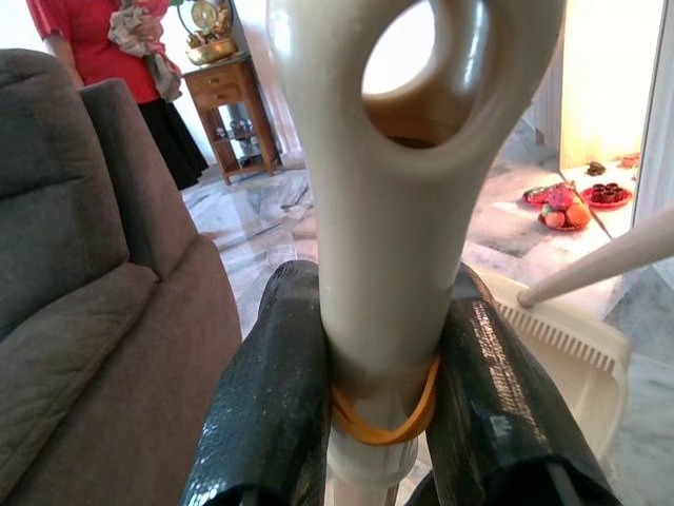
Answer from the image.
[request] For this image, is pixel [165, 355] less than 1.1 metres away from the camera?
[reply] yep
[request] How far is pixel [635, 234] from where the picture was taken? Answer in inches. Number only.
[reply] 9.2
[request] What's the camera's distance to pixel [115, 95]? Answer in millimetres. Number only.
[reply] 849
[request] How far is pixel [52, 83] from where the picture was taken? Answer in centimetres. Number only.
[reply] 78.7
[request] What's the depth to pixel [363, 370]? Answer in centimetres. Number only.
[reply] 7.0
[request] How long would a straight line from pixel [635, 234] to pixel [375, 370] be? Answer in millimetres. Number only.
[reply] 228
